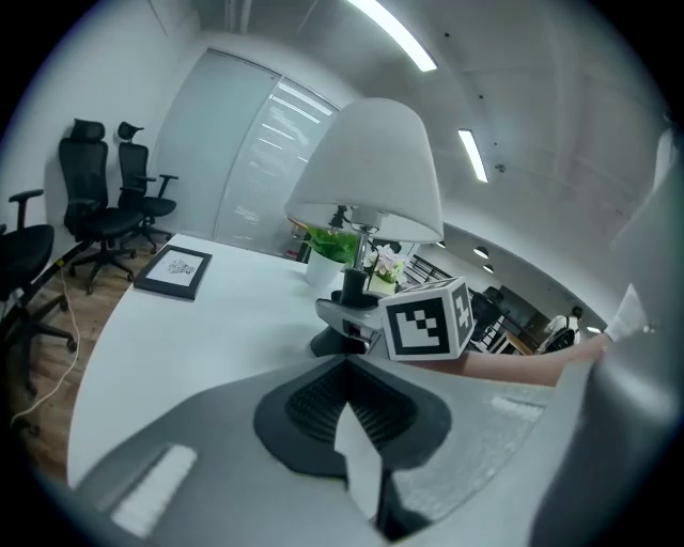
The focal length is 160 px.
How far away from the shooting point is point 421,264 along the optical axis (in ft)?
13.967

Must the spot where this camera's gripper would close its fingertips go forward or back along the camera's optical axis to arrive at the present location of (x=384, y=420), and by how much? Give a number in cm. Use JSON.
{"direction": "back", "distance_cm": 4.3}

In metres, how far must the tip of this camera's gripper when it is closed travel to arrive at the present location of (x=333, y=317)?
0.098

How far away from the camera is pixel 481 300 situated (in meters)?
1.925

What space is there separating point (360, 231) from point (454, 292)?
146 mm

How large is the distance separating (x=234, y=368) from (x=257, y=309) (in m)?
0.123

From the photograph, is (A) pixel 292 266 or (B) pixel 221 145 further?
(B) pixel 221 145

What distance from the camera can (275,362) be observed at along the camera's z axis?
199mm

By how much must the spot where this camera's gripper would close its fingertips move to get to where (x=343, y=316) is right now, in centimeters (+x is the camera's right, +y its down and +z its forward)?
(-0.8, -0.3, 8.3)

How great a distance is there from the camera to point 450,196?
129.98 inches

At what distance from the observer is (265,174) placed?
1.690 meters

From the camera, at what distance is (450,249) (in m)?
4.334

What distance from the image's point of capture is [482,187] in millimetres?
2770

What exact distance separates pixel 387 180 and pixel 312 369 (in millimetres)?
143

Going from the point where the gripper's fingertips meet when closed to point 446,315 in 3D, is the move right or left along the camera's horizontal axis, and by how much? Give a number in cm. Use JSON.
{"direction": "right", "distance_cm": 7.3}

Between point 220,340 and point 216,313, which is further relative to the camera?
point 216,313

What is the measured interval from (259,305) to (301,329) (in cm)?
9.3

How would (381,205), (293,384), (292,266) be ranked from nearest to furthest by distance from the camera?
(293,384) → (381,205) → (292,266)

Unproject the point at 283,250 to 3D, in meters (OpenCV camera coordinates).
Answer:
(-0.905, -0.380, 2.330)

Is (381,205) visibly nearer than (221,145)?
Yes

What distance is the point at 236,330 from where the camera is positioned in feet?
0.687

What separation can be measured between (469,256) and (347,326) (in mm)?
5374

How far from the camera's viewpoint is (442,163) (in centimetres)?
271.6

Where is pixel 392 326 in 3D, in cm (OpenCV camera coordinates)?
(4.4, 4.6, 14.0)

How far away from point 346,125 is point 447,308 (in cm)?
19.5

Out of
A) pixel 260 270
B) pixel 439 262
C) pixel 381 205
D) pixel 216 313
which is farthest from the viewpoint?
pixel 439 262

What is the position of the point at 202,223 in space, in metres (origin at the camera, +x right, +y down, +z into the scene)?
(-1.764, -0.650, 1.586)
